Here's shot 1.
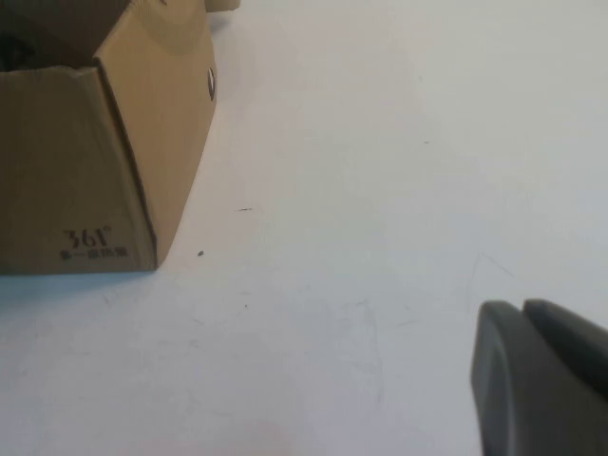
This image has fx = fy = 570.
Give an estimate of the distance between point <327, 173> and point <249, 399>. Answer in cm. 18.0 centimetres
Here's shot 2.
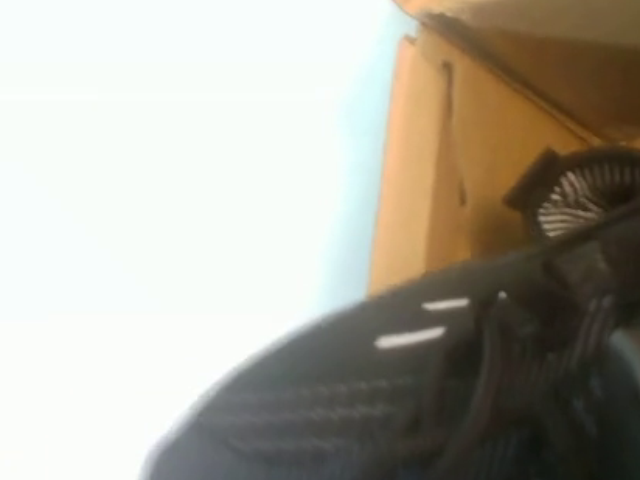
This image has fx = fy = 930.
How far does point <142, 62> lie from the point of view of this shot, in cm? 65.2 centimetres
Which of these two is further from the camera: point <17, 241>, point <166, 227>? point <17, 241>
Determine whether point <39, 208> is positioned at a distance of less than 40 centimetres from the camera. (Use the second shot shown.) no
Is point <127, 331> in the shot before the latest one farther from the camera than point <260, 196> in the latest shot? no
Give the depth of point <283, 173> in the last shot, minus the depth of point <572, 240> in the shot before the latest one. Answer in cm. 20.0 centimetres
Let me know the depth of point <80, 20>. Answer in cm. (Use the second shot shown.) 72.7 centimetres
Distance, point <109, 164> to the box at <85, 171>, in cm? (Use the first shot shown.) 1.3 centimetres
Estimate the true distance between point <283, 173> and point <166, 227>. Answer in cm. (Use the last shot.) 10.4 centimetres
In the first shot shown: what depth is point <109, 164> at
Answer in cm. 27.2 centimetres
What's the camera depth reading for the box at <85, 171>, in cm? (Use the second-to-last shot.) 27.5 centimetres
